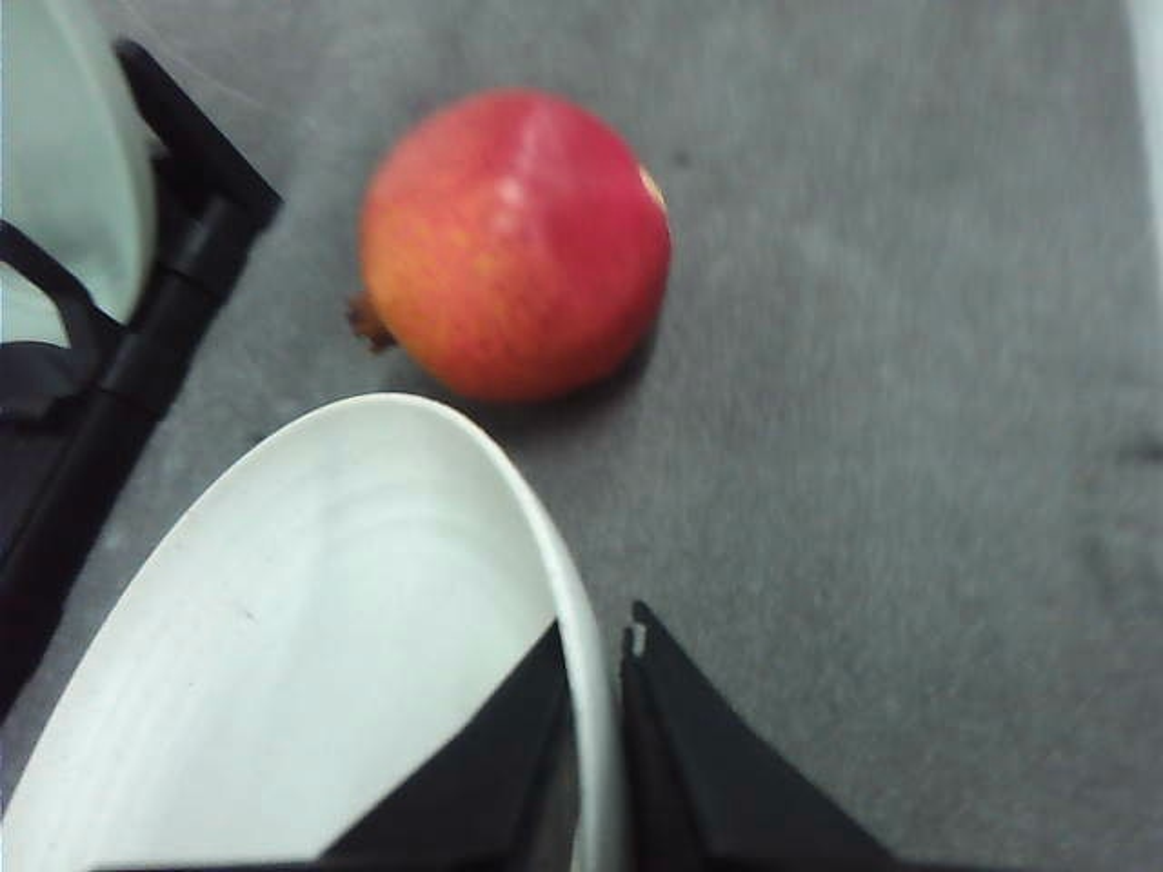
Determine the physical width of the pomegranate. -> It's about 79 mm across.
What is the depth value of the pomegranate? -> About 188 mm from the camera.
